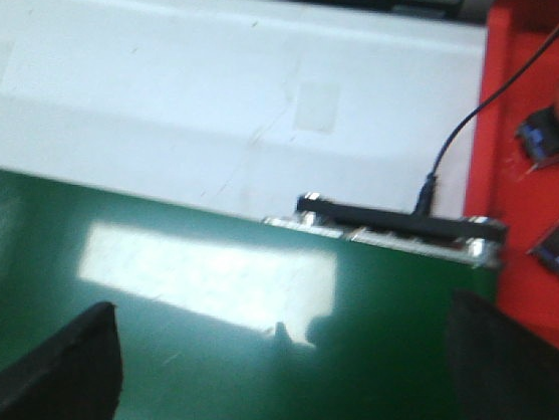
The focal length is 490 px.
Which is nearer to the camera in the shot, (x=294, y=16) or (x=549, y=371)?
(x=549, y=371)

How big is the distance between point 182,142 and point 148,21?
111 millimetres

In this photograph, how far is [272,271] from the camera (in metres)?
0.270

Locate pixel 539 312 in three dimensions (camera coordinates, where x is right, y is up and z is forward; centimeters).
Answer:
(16.1, -6.3, 31.0)

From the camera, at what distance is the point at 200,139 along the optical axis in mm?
368

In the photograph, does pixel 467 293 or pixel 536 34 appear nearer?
pixel 467 293

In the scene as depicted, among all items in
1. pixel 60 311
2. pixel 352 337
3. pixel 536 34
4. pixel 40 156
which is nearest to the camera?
pixel 352 337

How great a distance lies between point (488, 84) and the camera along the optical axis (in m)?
0.322

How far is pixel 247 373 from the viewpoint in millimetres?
260

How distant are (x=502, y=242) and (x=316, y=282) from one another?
0.099 metres

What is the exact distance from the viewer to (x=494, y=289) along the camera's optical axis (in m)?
0.257

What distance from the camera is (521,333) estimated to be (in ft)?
0.300

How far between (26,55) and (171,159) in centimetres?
15.9

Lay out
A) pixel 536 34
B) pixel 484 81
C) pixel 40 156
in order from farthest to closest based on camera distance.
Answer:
pixel 40 156, pixel 536 34, pixel 484 81

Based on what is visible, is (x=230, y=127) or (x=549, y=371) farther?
(x=230, y=127)

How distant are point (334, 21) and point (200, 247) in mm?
214

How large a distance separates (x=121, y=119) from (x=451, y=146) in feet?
0.800

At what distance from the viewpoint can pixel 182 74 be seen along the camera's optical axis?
38.4cm

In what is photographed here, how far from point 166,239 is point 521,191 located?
23.1 cm

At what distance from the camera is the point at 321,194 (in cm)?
34.7

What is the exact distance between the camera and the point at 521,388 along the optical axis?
8.5 cm

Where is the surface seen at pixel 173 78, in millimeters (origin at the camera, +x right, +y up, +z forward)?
(-83, 102, 384)

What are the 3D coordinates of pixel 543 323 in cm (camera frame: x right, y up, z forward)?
(16.3, -6.9, 30.9)
